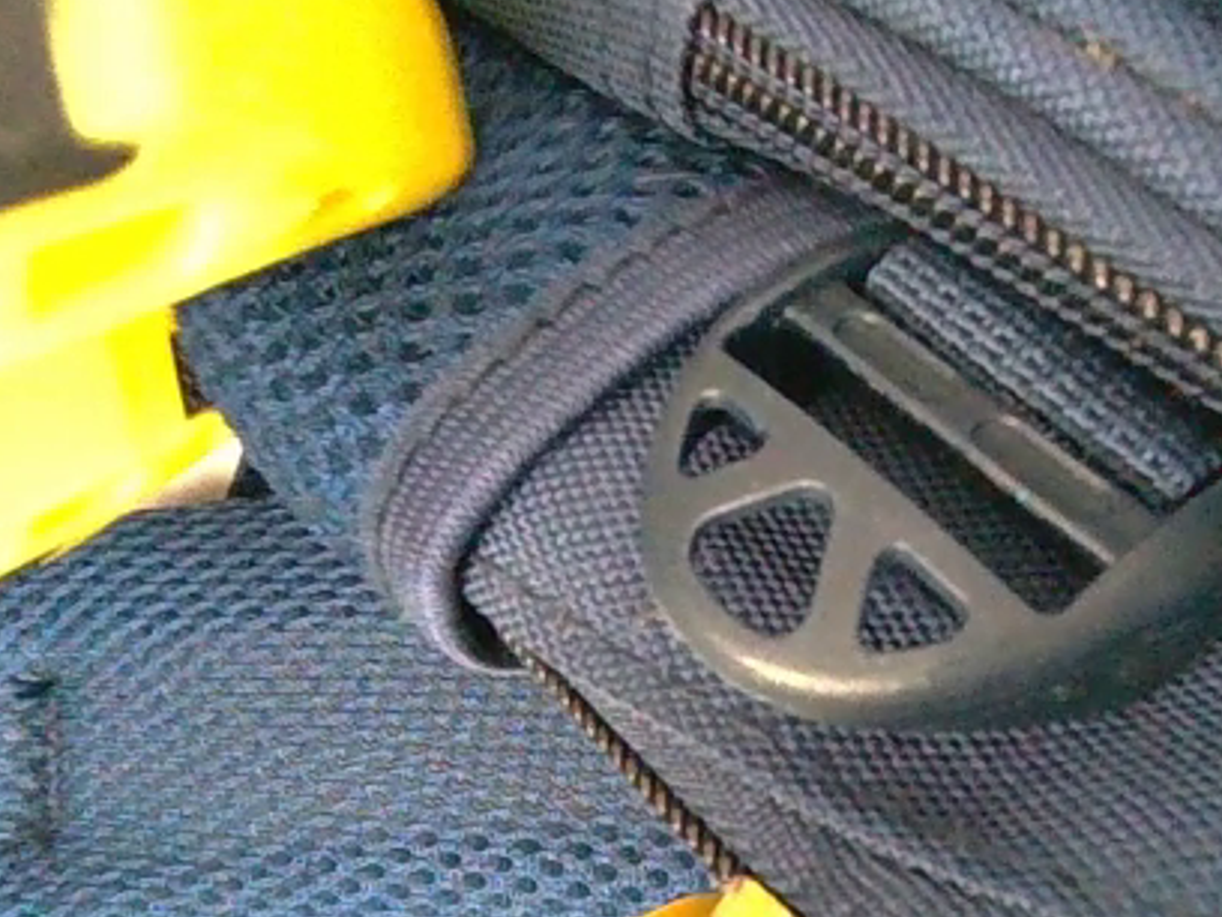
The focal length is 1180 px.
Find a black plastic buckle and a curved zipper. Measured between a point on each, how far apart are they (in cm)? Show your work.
Black plastic buckle: at (1004, 663), depth: about 7.4 cm
Curved zipper: at (759, 94), depth: about 8.8 cm
Gap across the image: about 4.4 cm
Depth gap = 8.8 - 7.4 = 1.4 cm
Distance = sqrt(gap across the image^2 + depth gap^2) = sqrt(4.4^2 + 1.4^2) = 4.6 cm
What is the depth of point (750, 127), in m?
0.09
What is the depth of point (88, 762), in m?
0.15
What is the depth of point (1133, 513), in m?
0.08
